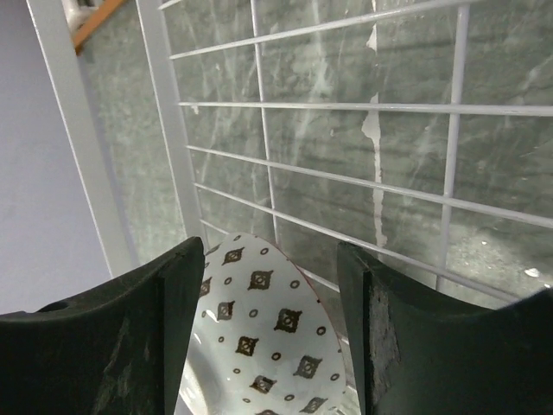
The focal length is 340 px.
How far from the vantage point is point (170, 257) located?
11.6 cm

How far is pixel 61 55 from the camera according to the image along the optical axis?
0.179 m

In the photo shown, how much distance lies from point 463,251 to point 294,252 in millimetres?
120

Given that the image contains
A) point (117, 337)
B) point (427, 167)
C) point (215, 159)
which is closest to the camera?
point (117, 337)

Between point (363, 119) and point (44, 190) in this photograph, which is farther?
point (44, 190)

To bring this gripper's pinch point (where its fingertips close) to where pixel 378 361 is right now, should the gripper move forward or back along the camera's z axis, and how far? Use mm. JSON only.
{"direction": "back", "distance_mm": 60}

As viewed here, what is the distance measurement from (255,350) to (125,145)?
400mm

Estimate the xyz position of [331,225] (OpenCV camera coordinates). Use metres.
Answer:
(0.029, 0.012, 0.207)

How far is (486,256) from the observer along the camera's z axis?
0.142m

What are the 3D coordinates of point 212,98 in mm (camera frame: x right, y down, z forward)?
(-55, -83, 265)

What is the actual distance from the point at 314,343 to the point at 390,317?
84 millimetres

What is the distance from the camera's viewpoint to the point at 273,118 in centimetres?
21.8

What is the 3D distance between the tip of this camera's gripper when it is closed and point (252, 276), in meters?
0.028

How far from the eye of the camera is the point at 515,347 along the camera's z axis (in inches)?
1.68

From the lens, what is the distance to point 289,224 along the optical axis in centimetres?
24.0

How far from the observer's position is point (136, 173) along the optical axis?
1.529ft

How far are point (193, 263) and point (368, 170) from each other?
0.098 metres

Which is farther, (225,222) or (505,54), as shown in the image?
(225,222)

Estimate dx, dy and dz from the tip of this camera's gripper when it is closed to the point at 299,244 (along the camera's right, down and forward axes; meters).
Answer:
(0.015, 0.011, 0.088)

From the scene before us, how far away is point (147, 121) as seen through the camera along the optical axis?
1.246ft

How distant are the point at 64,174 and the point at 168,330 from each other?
538 mm

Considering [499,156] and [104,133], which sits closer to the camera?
[499,156]

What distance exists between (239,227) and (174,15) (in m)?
0.181

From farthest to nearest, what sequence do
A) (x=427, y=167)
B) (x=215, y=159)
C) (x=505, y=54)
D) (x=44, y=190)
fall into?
1. (x=44, y=190)
2. (x=215, y=159)
3. (x=427, y=167)
4. (x=505, y=54)

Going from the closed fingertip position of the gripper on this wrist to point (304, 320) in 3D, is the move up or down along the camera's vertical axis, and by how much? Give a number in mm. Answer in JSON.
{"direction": "down", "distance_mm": 36}

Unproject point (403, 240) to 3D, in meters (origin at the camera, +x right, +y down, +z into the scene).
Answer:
(0.061, 0.018, 0.172)

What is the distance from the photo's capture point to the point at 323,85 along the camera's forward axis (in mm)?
180
